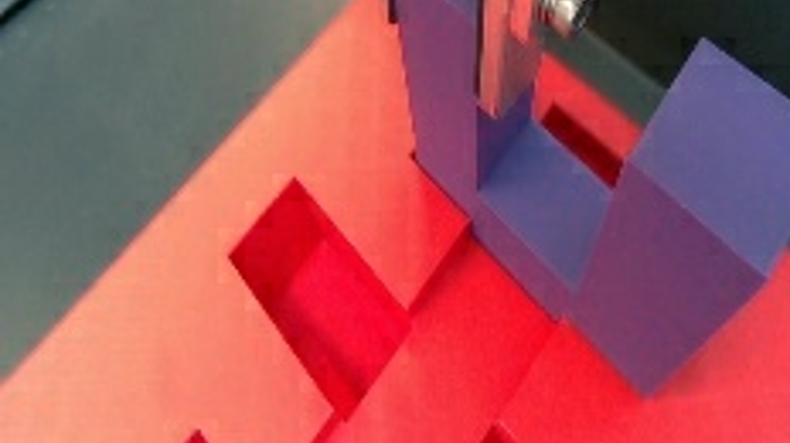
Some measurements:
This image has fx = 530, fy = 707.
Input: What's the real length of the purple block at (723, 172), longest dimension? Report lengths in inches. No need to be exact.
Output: The actual length of the purple block at (723, 172) is close to 3 inches.
